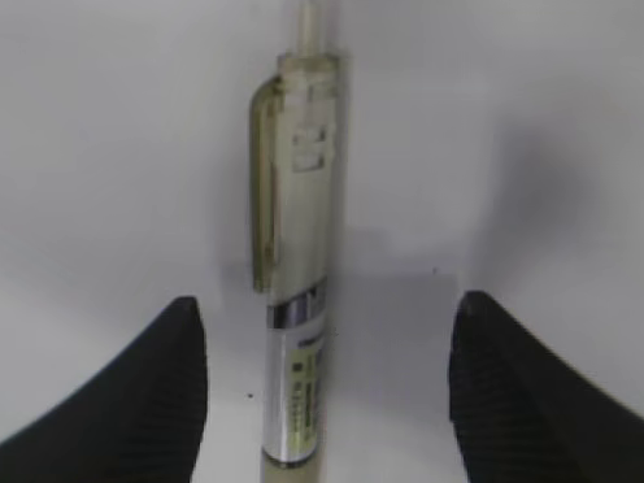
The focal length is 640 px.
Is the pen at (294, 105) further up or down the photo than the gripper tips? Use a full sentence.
The pen at (294, 105) is further up in the photo.
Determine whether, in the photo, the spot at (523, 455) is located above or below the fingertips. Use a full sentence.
In the photo, the spot at (523, 455) is below the fingertips.
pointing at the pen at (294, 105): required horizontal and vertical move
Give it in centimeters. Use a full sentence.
Aiming the tool tip at the pen without moving forward requires 0.5 cm to the left and 4.0 cm up.
